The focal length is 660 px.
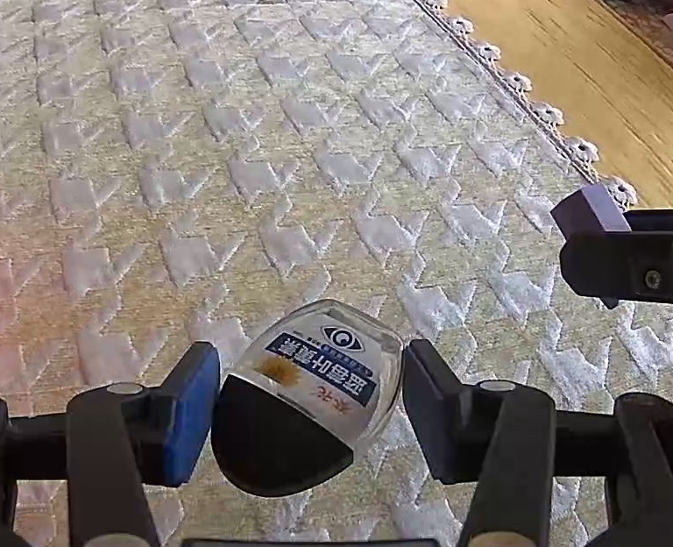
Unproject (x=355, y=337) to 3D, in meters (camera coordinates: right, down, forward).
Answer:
(0.005, 0.016, 0.160)

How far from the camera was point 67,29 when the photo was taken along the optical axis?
374 millimetres

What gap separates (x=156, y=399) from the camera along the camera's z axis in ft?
0.36

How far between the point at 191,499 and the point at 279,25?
0.31 metres

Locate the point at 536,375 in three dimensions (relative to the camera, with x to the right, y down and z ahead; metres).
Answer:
(0.082, 0.043, 0.261)

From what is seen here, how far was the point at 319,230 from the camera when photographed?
0.30 meters

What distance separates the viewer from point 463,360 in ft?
0.86

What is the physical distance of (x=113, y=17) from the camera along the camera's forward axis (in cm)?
38.9

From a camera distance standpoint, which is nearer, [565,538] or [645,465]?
[645,465]

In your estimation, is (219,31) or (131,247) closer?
(131,247)

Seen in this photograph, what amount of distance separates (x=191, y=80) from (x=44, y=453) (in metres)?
0.30

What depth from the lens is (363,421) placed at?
0.15 metres

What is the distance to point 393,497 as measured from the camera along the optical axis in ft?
0.72

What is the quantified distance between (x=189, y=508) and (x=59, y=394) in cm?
6.6

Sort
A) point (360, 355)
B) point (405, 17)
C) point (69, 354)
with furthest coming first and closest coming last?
point (405, 17), point (69, 354), point (360, 355)

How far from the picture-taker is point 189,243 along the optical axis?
0.921 ft

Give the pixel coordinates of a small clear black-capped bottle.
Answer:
(301,395)

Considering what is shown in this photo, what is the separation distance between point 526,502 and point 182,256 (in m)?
0.23
